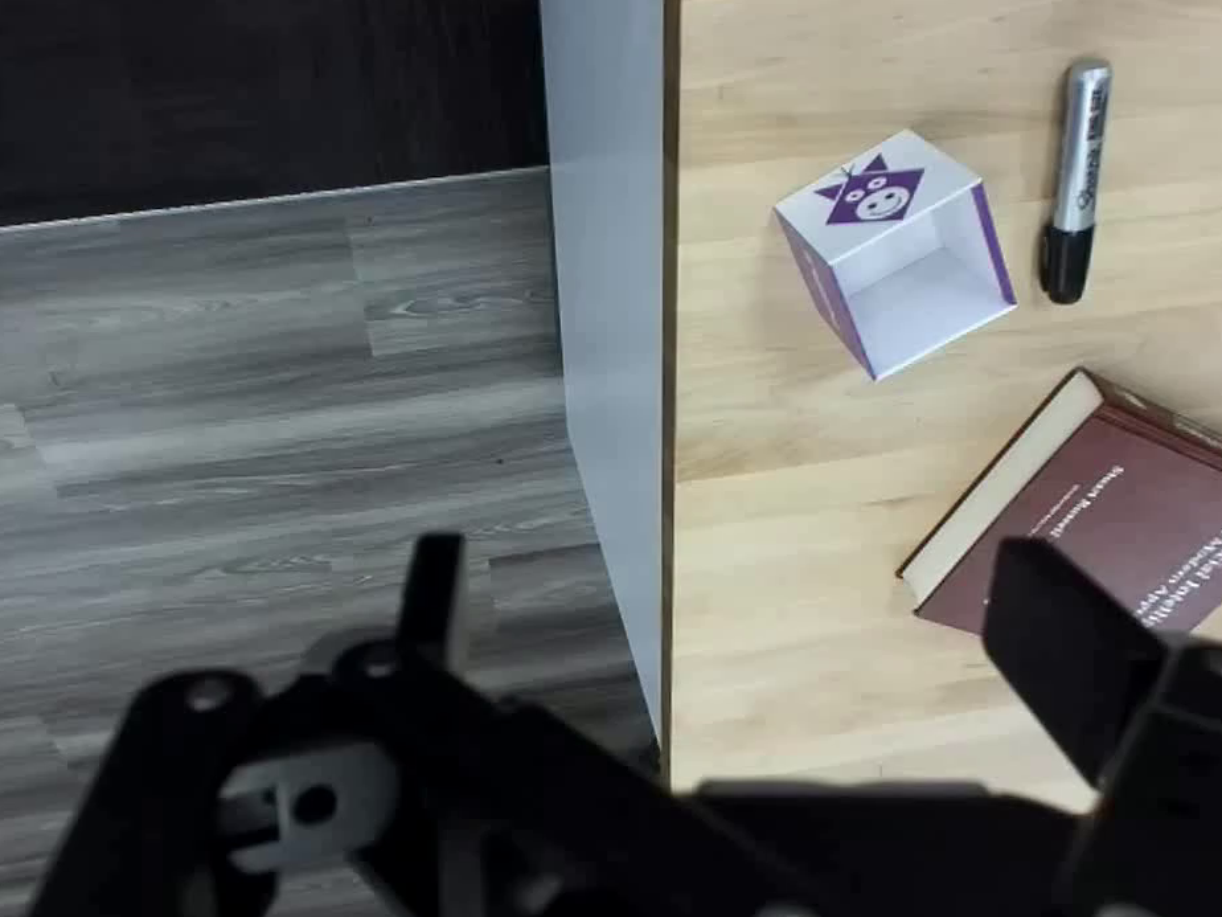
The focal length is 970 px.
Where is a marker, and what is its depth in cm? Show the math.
Location: (1081, 164)
Opposite edges: (1057, 304), (1090, 59)
Size in pixels = sqrt((1090 - 1057)^2 + (304 - 59)^2) = 247 px
Real size ≈ 14.0 cm
Depth = focal length * real size / size in pixels = 970 * 14.0 / 247 = 55.0 cm
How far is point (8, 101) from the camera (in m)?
1.254
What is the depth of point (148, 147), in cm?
131.4
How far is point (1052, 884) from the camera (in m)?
0.085
